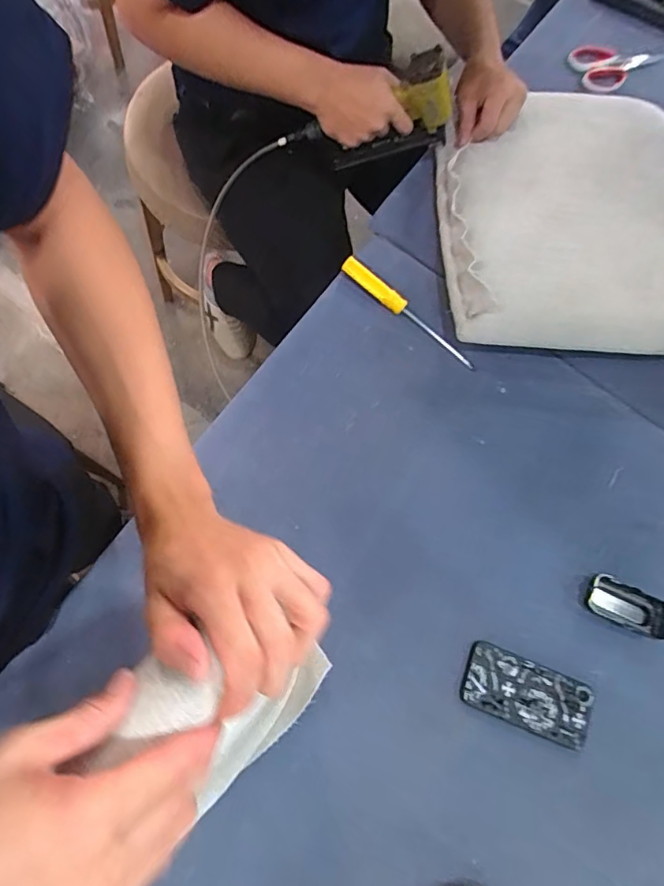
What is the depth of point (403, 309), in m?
0.73
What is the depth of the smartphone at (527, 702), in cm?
63.3
